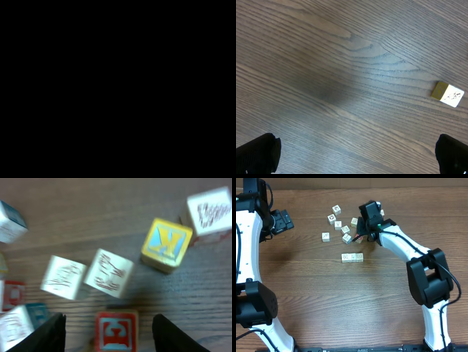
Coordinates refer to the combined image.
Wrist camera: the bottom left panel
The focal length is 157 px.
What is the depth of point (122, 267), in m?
0.119
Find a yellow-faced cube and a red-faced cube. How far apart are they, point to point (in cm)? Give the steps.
Yellow-faced cube: pixel (167, 244), depth ≈ 11.5 cm
Red-faced cube: pixel (116, 332), depth ≈ 11.1 cm
Offset in the image plane ≈ 7.3 cm
Depth offset = 11.5 − 11.1 = 0.4 cm
Straight-line distance = √(offset in the image plane² + depth offset²) = √(7.3² + 0.4²) = 7.3 cm
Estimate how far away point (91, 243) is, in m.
0.161
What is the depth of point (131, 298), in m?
0.143
